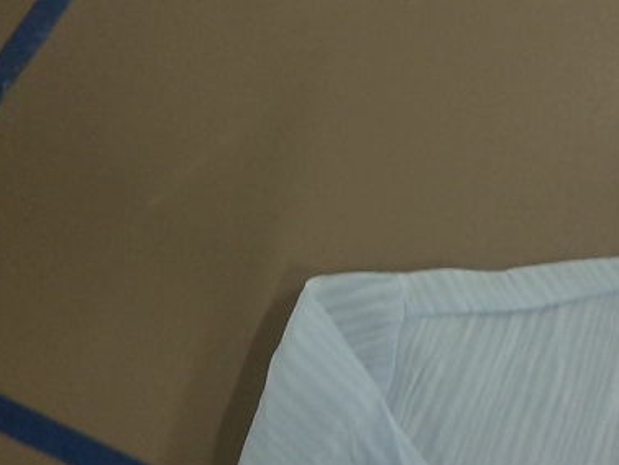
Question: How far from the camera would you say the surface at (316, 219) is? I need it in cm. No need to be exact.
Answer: 28 cm

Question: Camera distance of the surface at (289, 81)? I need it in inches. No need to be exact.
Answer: 11 in

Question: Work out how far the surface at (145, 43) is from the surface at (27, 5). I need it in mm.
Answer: 42 mm

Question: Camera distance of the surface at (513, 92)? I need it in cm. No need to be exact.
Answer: 31 cm

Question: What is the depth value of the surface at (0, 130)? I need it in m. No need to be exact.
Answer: 0.26 m

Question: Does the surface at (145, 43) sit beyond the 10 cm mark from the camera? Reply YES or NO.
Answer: YES

